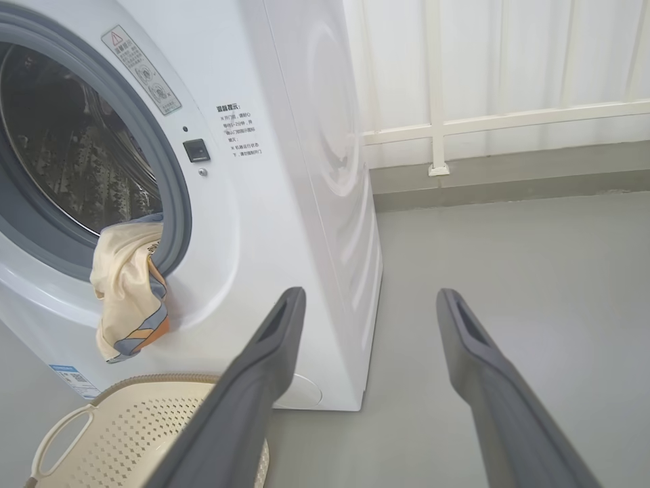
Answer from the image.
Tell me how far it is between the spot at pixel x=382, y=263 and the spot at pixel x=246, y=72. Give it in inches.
25.8 in

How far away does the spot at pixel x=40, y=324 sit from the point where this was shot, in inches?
I'd estimate 23.0 in.

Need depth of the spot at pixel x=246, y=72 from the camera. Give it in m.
Depth: 0.293 m.

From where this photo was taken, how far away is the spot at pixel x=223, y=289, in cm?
Around 43.7 cm.

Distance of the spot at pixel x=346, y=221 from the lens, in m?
The depth is 0.525 m.

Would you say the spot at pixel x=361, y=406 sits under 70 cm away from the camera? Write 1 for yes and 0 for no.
1

